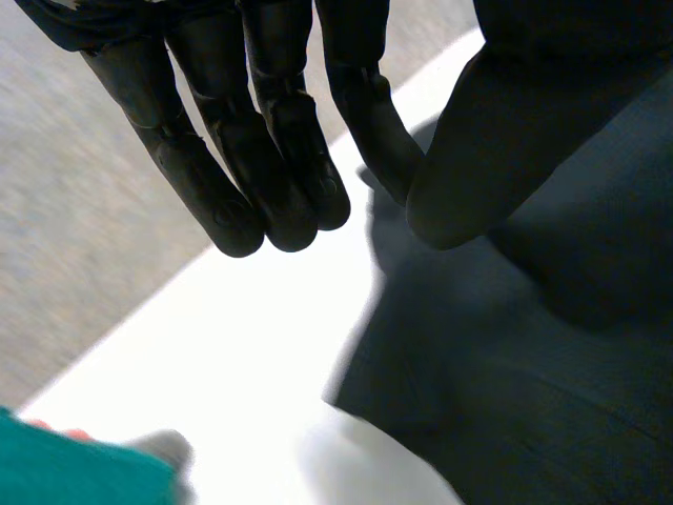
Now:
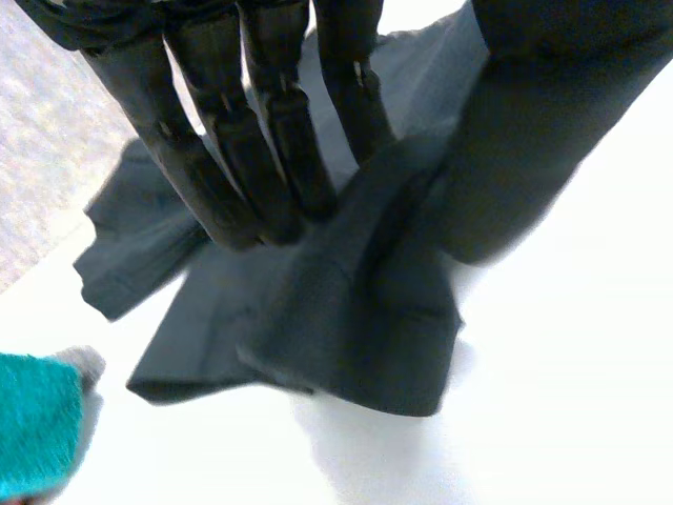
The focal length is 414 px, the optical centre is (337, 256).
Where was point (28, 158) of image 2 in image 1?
[124, 225]
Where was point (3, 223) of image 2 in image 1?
[98, 283]
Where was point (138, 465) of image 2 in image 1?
out of view
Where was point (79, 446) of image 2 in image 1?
out of view
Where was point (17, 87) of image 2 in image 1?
[121, 164]
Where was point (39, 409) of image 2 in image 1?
out of view
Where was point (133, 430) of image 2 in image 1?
out of view
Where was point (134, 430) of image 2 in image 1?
out of view
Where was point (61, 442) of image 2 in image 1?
out of view
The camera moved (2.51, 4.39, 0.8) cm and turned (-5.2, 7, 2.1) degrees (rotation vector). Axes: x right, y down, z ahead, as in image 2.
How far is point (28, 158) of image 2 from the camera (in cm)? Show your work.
Same point in image 1: (124, 225)
Lens distortion: small
Without the rotation = (124, 225) rotated by (5.2, -7, -2.1) degrees = (51, 193)
Shift in y = 193 - 158 = 35 px
Pixels from centre = 193 - 256 = -63 px
Depth = (focal length * move down - pixels from centre * move ahead) / shift = (414 * 4.39 - (-63) * 0.8) / 35 = (1817.46 - (-50.4)) / 35 = 1867.86 / 35 = 53.4 cm
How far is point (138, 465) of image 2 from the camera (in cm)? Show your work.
Same point in image 1: out of view, so can't triangulate
Depth by eye ~ 20.3 cm
